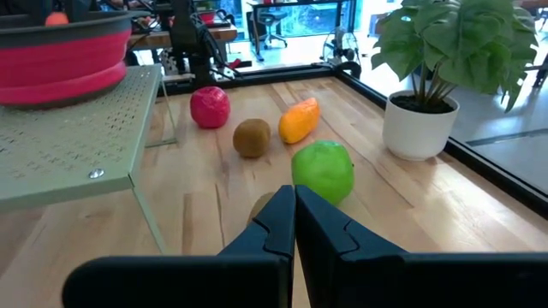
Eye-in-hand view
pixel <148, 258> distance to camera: 3.6cm
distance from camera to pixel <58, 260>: 29.1cm
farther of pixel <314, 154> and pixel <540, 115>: pixel <540, 115>
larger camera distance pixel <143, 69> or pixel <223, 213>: pixel <143, 69>
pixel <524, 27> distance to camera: 28.9cm
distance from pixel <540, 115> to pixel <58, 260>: 331.3cm
